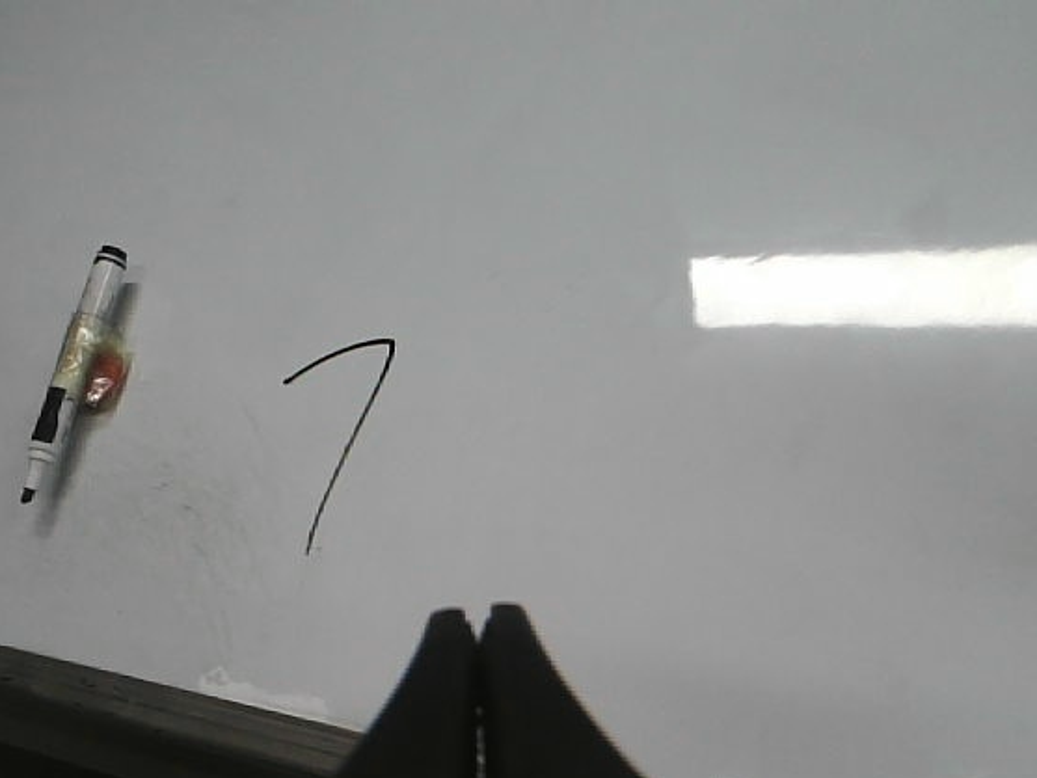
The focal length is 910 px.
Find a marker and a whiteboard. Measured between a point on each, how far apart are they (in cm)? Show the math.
Marker: at (88, 330), depth ≈ 46.7 cm
Whiteboard: at (775, 540), depth ≈ 32.9 cm
Offset in the image plane ≈ 31.8 cm
Depth offset = 46.7 - 32.9 = 13.8 cm
Straight-line distance = √(offset in the image plane² + depth offset²) = √(31.8² + 13.8²) = 34.7 cm
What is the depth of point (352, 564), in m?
0.389
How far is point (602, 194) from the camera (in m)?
0.408
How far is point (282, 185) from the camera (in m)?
0.479
